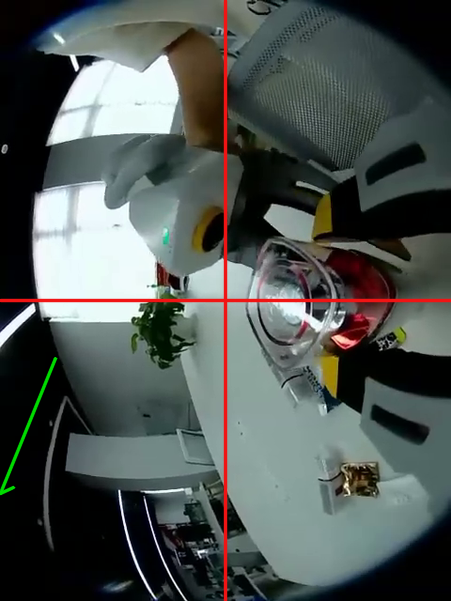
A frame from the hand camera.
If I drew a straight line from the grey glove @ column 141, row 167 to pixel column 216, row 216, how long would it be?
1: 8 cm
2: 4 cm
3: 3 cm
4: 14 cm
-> 2
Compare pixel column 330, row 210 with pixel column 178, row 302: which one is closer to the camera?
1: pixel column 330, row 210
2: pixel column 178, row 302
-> 1
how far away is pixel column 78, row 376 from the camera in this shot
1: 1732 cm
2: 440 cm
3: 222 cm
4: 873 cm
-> 3
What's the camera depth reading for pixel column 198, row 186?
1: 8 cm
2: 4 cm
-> 1
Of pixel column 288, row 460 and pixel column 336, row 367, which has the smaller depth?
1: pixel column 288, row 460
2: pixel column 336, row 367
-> 2
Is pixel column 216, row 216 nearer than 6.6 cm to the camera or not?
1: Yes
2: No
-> 2
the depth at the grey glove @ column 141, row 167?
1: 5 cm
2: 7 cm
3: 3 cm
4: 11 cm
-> 2
